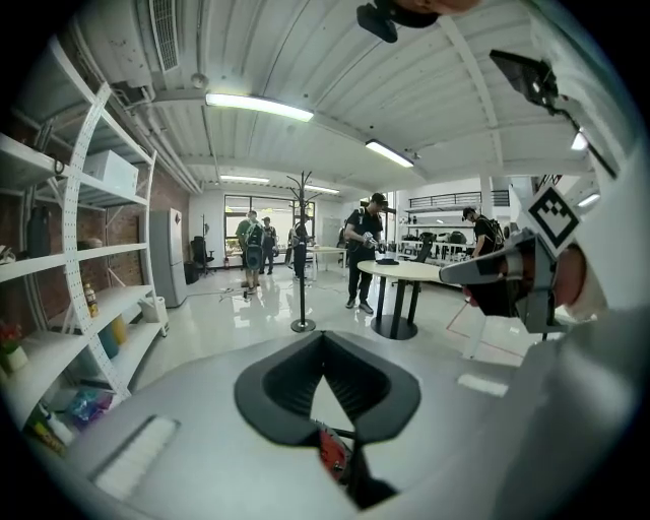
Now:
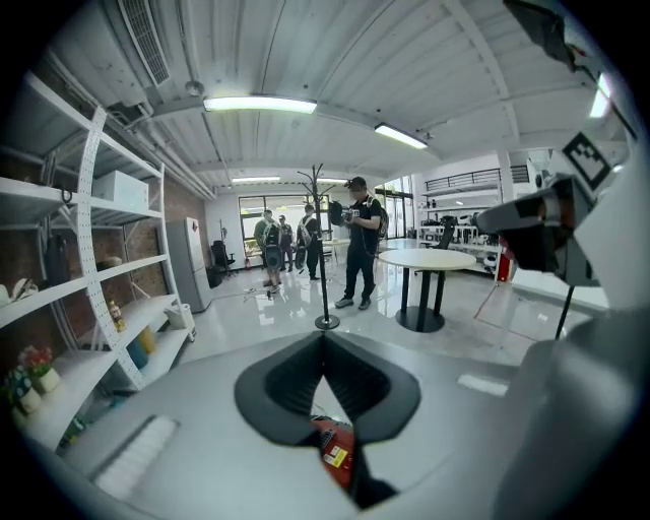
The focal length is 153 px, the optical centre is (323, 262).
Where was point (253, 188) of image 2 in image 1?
[240, 187]
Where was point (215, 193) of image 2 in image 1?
[202, 188]
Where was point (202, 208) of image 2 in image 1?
[187, 202]
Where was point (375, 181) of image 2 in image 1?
[361, 193]
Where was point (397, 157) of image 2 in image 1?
[384, 173]
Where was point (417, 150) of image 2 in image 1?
[404, 169]
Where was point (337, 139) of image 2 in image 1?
[329, 149]
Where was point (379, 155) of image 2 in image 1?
[367, 170]
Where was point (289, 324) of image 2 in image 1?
[265, 327]
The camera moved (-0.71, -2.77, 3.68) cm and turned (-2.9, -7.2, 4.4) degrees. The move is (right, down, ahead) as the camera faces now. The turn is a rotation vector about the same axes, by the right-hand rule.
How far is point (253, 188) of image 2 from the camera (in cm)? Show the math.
Same point in image 1: (240, 187)
Lens distortion: too large to triangulate
Estimated depth ≈ 441.9 cm
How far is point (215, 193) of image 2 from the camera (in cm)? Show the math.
Same point in image 1: (202, 188)
Lens distortion: too large to triangulate
Estimated depth ≈ 392.4 cm
